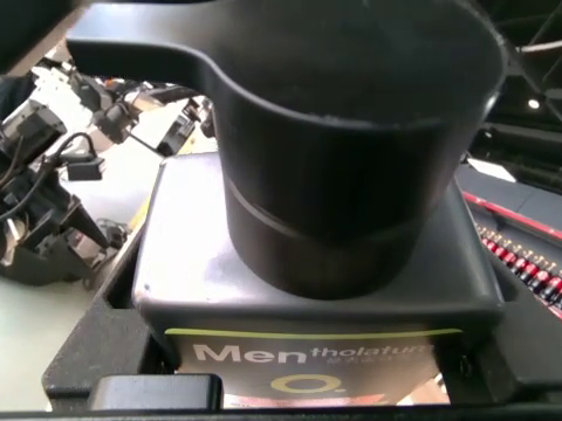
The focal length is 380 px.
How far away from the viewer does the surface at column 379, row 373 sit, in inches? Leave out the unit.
4
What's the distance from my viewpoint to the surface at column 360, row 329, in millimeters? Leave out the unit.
70
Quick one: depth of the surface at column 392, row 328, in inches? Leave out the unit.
3
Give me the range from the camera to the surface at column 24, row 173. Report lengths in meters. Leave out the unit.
0.42
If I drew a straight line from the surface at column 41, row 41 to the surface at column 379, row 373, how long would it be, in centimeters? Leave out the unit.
16
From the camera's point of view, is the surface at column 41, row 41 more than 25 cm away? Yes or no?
no
